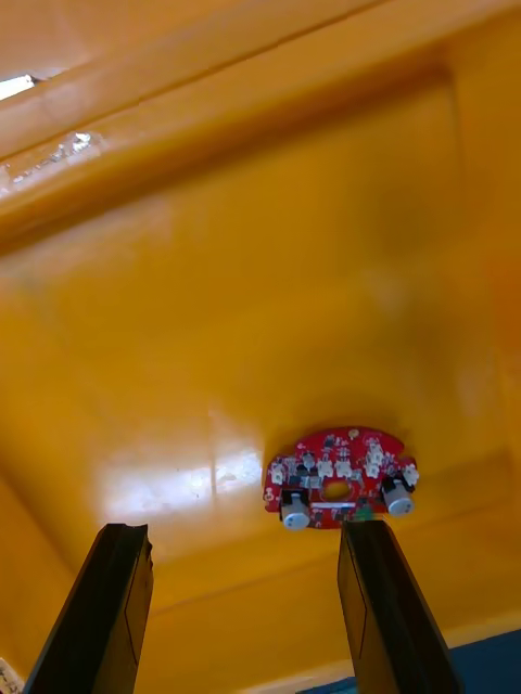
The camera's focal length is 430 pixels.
depth of the surface at column 68, row 130 = 134 mm.
the circuit board seen at column 341, row 478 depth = 256 mm.
the surface at column 360, row 378 camera distance = 244 mm.
depth at the surface at column 38, row 629 = 244 mm.
the surface at column 238, row 242 depth value = 212 mm.
line length the circuit board seen at column 341, row 478 to the surface at column 93, row 359 = 160 mm.
